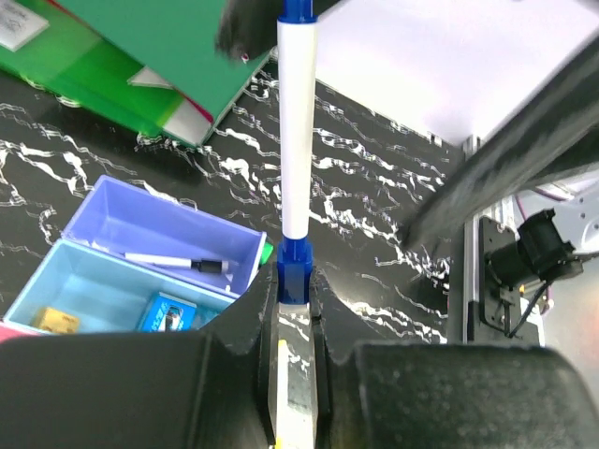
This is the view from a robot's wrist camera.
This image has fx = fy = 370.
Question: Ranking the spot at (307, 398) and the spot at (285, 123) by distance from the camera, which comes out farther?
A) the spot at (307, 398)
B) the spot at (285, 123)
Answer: A

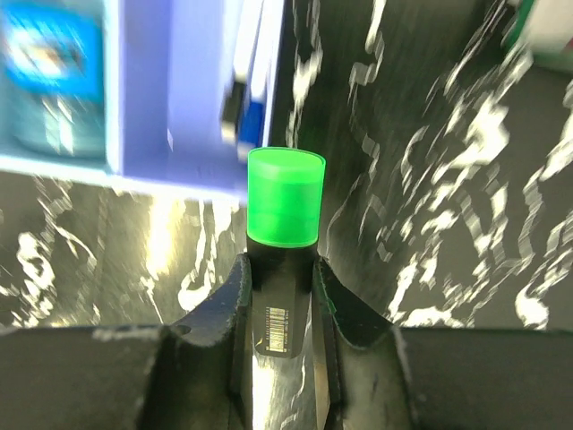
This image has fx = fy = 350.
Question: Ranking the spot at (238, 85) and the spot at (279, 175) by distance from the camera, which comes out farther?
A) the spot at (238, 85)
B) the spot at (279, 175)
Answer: A

